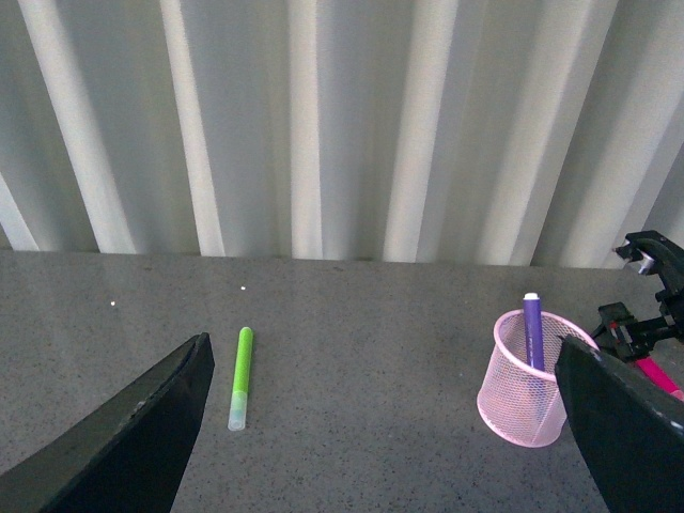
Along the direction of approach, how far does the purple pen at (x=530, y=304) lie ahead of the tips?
24.6 centimeters
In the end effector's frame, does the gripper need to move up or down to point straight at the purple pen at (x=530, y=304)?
down
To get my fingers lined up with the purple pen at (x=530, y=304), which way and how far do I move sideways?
16.7 centimeters right
